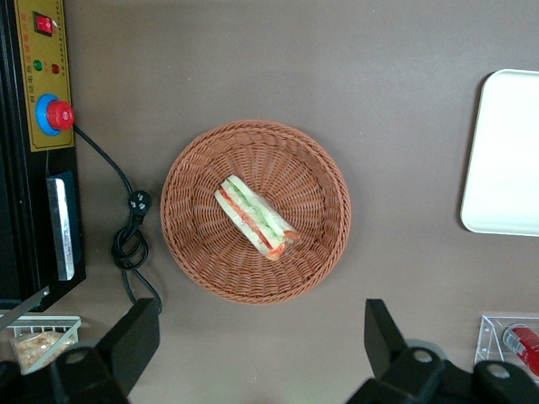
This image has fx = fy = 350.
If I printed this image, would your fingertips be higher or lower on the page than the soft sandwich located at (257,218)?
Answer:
The fingertips are lower in the image.
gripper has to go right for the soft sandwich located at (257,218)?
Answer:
No.
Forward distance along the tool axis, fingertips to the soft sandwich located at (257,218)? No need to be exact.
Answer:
13 inches more.
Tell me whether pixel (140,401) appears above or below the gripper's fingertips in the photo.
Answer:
Pixel (140,401) appears below the gripper's fingertips in the photo.
